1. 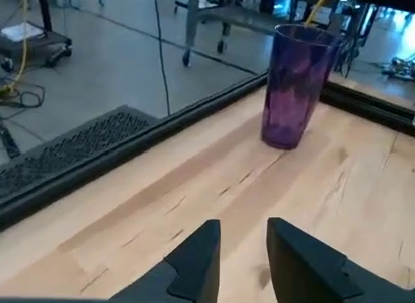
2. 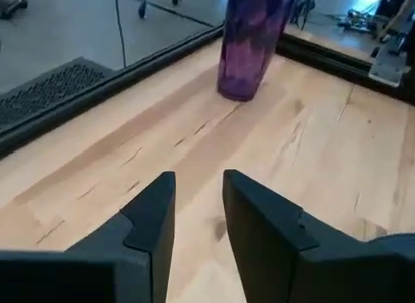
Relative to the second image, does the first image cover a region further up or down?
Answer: Up.
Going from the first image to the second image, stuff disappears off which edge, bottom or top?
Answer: Top.
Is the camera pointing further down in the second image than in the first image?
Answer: Yes.
